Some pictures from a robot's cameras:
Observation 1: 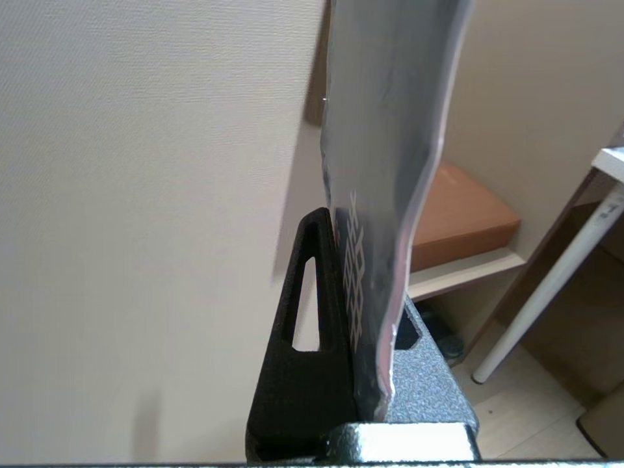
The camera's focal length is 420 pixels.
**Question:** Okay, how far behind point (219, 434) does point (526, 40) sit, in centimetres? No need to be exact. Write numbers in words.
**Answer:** Thirty-six centimetres

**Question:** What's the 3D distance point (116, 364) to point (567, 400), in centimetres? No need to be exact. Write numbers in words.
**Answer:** One hundred thirty centimetres

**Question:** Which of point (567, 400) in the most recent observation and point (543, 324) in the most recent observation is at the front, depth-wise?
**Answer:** Point (567, 400) in the most recent observation

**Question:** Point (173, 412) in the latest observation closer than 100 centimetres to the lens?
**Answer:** Yes

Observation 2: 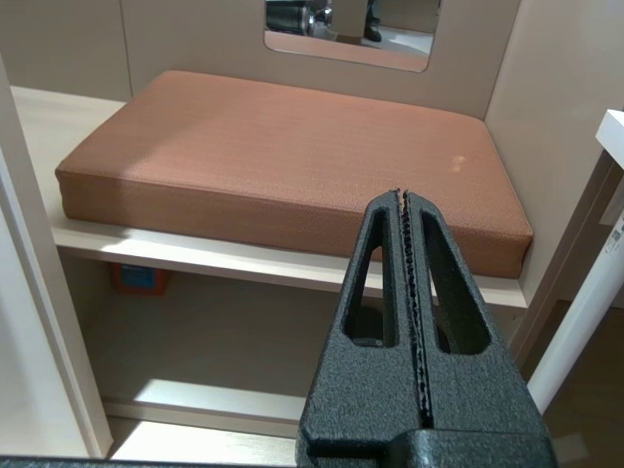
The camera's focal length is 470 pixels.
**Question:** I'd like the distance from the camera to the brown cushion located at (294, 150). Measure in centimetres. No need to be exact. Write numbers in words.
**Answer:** Seventy-seven centimetres

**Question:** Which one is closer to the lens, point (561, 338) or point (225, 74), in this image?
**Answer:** Point (561, 338)

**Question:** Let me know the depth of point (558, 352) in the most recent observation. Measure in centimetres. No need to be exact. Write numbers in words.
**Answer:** Sixty-one centimetres

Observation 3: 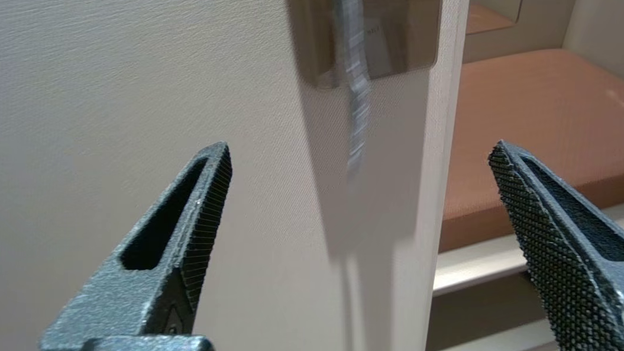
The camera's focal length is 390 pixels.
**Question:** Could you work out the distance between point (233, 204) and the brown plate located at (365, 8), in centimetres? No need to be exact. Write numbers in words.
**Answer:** Fifteen centimetres

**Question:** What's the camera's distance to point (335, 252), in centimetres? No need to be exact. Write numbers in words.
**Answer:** Thirty-two centimetres

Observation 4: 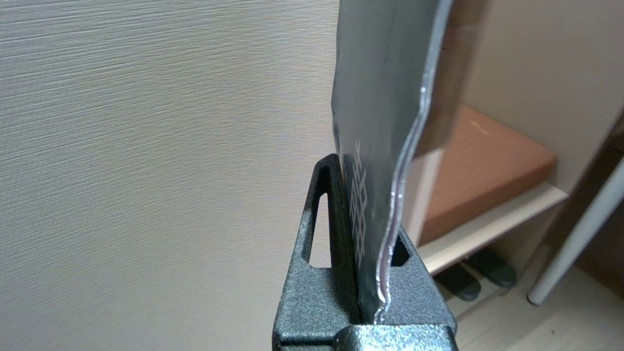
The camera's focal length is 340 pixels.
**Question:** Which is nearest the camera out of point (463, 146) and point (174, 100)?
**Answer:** Point (174, 100)

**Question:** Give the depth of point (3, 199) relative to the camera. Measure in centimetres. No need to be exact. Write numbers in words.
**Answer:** Thirteen centimetres

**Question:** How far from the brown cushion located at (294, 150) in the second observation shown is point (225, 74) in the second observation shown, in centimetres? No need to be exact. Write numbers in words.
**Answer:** Thirty-six centimetres

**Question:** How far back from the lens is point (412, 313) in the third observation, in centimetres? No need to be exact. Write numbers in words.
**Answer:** Forty-one centimetres

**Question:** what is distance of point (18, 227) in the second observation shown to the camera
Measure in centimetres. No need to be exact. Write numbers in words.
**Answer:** Fifty-six centimetres

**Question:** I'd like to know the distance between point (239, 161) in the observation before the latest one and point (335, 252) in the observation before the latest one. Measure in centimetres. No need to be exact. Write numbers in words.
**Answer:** Twelve centimetres

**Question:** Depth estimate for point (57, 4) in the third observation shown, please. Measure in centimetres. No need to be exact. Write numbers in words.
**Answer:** Eighteen centimetres

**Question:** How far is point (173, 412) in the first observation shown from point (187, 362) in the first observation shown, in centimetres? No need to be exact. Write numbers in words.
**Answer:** Nine centimetres

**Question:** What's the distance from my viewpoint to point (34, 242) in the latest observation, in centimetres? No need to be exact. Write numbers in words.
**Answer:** Fourteen centimetres

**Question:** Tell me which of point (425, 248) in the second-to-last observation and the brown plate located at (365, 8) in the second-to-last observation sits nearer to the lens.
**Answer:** The brown plate located at (365, 8) in the second-to-last observation

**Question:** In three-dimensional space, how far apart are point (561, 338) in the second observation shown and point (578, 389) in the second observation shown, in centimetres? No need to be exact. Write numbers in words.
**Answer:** Fifty-six centimetres

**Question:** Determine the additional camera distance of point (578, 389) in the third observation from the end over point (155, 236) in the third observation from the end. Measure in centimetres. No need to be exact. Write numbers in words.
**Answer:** Thirty-two centimetres

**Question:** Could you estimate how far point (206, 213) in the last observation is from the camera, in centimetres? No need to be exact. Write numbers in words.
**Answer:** Eighteen centimetres

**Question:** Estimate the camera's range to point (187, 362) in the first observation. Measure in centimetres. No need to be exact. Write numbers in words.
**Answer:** Forty-four centimetres

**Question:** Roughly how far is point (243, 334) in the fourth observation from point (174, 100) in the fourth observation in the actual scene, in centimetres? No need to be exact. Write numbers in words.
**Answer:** Nineteen centimetres

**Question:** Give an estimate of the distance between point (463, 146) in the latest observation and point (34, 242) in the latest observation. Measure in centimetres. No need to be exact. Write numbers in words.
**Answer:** Eighty-two centimetres

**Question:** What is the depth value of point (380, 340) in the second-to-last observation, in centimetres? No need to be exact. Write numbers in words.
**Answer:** Forty-three centimetres

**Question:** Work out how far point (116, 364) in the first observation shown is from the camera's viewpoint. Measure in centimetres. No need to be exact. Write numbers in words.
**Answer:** Thirty-eight centimetres

